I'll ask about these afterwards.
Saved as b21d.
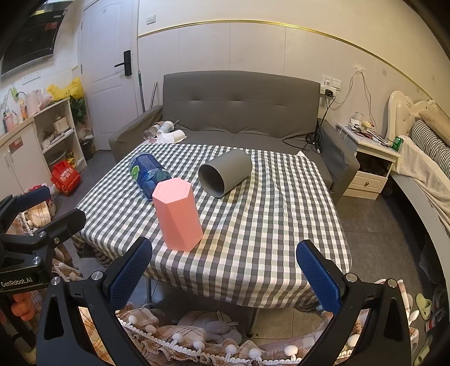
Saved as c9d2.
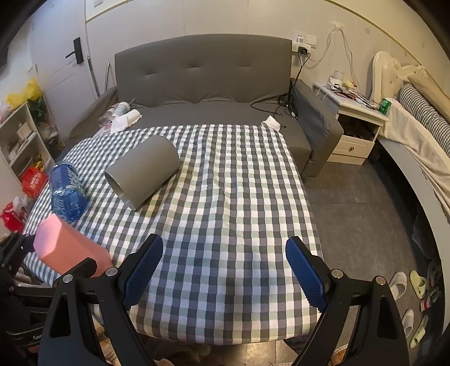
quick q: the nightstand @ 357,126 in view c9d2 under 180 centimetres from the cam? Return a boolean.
true
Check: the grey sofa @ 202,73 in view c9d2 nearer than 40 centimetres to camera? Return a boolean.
false
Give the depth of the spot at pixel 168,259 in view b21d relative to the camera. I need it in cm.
~23.5 centimetres
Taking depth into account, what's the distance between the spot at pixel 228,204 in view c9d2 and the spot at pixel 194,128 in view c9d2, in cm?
~21.6 centimetres
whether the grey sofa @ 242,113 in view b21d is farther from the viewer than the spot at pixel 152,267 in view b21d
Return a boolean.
true
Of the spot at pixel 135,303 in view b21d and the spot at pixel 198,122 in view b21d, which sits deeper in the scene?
the spot at pixel 198,122 in view b21d
